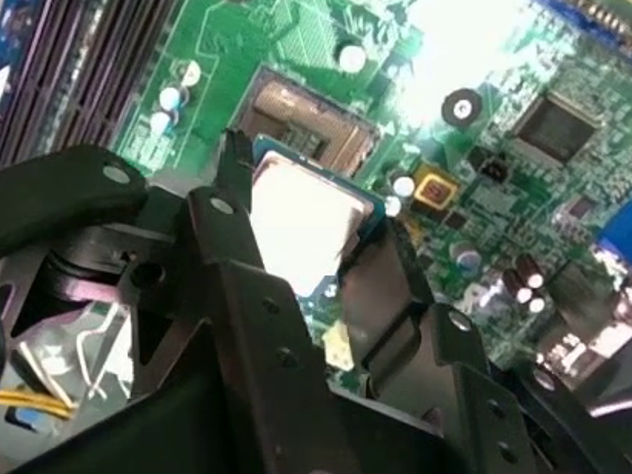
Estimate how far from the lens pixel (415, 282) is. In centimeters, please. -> Around 13.4 centimeters
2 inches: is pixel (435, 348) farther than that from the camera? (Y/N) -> Y
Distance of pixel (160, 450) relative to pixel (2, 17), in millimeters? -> Around 116 millimeters
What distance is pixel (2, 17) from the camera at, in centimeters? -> Around 13.5 centimeters
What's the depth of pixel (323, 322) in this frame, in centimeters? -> Around 22.4 centimeters
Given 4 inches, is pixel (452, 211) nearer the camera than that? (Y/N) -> N
